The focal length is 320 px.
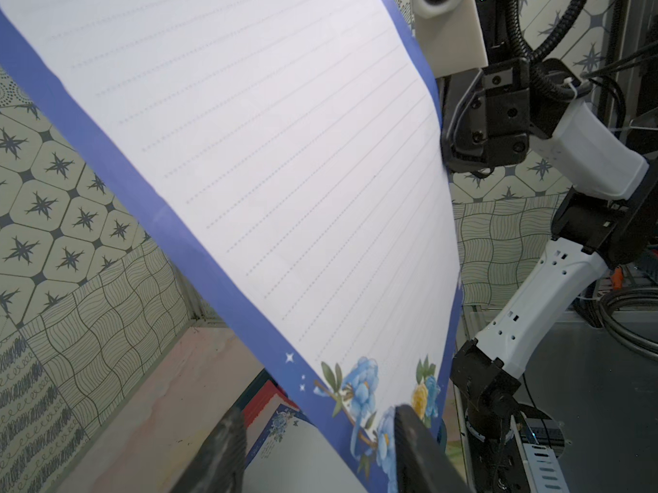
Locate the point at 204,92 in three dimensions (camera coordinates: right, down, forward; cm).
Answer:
(-3.6, -4.2, 9.2)

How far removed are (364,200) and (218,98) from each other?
7.0 centimetres

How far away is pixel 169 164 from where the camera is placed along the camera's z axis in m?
0.081

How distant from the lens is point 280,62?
116mm

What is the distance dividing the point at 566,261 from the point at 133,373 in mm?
911

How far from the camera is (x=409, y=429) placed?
0.276ft

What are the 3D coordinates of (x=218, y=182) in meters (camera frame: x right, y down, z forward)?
(-0.031, -0.017, 0.090)

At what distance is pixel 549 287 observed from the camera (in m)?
0.455

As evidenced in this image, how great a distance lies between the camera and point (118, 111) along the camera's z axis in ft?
0.247

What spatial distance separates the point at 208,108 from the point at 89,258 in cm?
78.1

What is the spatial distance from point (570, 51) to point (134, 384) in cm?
111.9

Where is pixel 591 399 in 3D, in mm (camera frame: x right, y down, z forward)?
(440, 240, 564)

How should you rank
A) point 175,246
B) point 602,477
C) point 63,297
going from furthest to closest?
point 63,297 > point 602,477 > point 175,246

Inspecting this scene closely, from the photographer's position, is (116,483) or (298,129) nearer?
(298,129)

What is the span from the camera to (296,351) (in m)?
0.101

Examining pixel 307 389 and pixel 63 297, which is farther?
pixel 63 297

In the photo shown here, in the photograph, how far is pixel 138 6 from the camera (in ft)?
0.269

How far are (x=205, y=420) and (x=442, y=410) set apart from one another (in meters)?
0.625

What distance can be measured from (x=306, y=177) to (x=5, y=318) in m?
0.708

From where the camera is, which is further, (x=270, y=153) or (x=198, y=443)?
(x=198, y=443)

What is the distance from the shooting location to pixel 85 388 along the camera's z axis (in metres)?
0.669

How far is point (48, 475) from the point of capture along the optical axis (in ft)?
1.954

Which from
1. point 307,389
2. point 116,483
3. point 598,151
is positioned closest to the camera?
point 307,389
